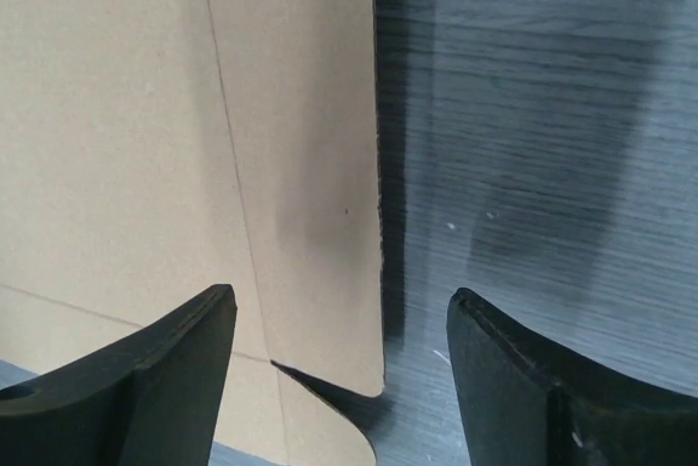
**Question:** State the lateral offset of the cardboard at (95, 174) with respect to the gripper tips. Answer in a sentence.
**Answer:** To be in line with the cardboard at (95, 174), the fingertips should slide 9.7cm to the left.

**Question:** Would the hand remain short of the cardboard at (95, 174) following a 4cm forward move along its axis? Answer yes or no.
**Answer:** Yes

